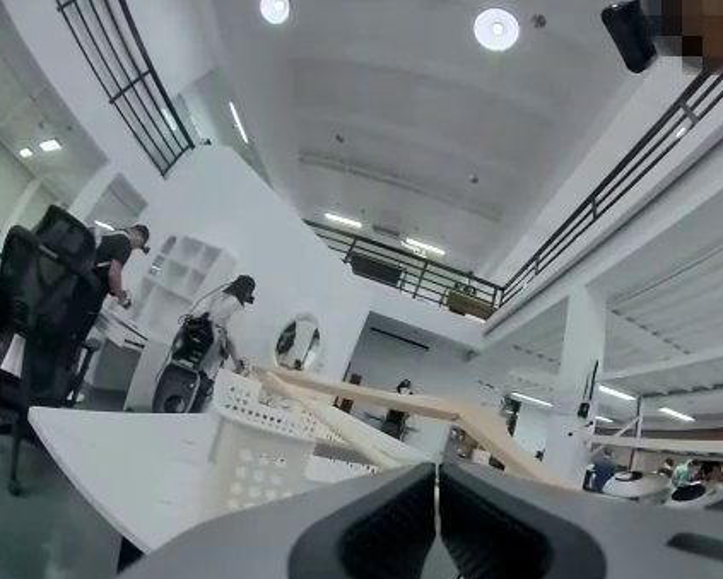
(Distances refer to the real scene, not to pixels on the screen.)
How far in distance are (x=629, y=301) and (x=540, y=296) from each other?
96.0 centimetres

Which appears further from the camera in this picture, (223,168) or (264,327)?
(223,168)

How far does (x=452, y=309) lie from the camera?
4.57 meters

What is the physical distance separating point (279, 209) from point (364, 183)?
405.4 cm

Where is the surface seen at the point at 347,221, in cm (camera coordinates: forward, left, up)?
(831.1, 45.8, 215.0)

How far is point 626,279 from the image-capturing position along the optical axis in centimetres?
132.8

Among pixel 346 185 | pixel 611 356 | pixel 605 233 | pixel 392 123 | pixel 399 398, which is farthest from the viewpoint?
pixel 346 185

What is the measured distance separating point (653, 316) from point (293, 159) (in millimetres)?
8192

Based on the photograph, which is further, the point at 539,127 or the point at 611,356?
the point at 539,127

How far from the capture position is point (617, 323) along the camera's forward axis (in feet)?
6.18

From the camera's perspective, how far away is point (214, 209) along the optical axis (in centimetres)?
334.9

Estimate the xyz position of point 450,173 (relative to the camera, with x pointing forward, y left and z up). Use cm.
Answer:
(535.8, -183.3, 263.2)

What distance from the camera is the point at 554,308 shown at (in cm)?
213.3

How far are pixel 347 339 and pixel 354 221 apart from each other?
6263 mm

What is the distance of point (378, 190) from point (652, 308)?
636.9cm

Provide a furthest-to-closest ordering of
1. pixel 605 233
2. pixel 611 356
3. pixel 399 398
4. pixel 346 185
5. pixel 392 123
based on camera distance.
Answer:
pixel 346 185 → pixel 392 123 → pixel 611 356 → pixel 605 233 → pixel 399 398

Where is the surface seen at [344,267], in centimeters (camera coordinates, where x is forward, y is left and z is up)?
(299.0, 19.4, 25.2)

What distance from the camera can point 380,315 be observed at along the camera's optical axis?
424.9 cm

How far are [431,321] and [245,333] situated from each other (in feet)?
9.02

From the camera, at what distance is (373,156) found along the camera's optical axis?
19.623 ft

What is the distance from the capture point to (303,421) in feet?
1.70

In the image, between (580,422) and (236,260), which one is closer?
(580,422)

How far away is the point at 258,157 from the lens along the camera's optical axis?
19.358 feet
